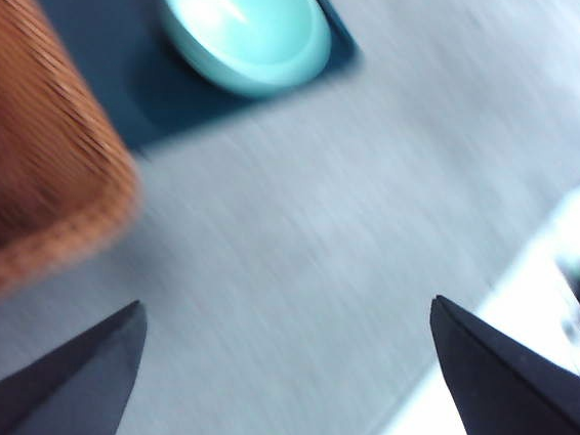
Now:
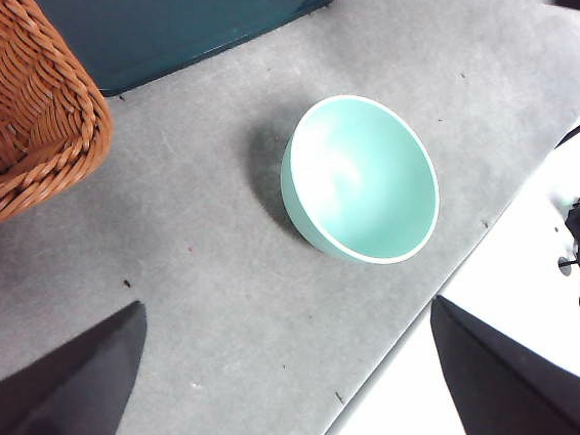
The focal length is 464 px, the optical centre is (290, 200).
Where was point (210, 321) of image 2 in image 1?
[217, 386]
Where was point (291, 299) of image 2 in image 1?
[298, 364]
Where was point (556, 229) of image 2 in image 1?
[567, 302]
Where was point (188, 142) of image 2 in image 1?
[205, 202]
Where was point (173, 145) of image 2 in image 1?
[191, 205]
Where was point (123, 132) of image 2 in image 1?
[144, 191]
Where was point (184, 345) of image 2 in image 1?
[190, 410]
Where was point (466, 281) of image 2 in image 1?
hidden
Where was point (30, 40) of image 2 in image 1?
[66, 107]
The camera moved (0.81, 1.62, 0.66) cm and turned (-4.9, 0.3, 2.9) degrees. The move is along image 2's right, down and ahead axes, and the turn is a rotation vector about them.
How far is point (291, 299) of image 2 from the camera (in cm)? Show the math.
In image 1: (298, 364)
Lens distortion: small
With the camera's turn undone = (298, 364) rotated by (4.9, -0.3, -2.9) degrees = (302, 320)
Parallax in y = 320 - 299 = 21 px
Pixels from centre = 320 - 200 = 120 px
Depth = (focal length · move down - pixels from centre · move ahead) / parallax = (464 · 1.62 - 120 · 0.66) / 21 = (751.68 - 79.2) / 21 = 672.48 / 21 = 32.0 cm
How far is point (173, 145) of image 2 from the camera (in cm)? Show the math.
In image 1: (191, 205)
Lens distortion: small
With the camera's turn undone = (191, 205) rotated by (4.9, -0.3, -2.9) degrees = (188, 170)
Parallax in y = 170 - 145 = 25 px
Pixels from centre = 170 - 200 = -30 px
Depth = (focal length · move down - pixels from centre · move ahead) / parallax = (464 · 1.62 - (-30) · 0.66) / 25 = (751.68 - (-19.8)) / 25 = 771.48 / 25 = 30.9 cm
